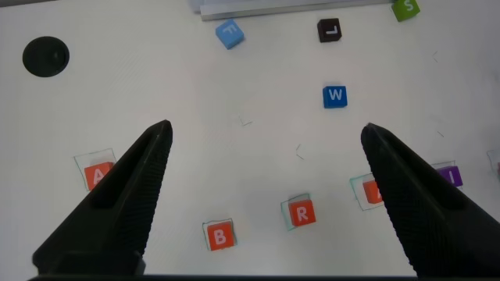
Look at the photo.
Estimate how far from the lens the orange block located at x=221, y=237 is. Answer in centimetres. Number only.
31.8
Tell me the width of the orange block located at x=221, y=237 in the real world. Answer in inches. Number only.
1.2
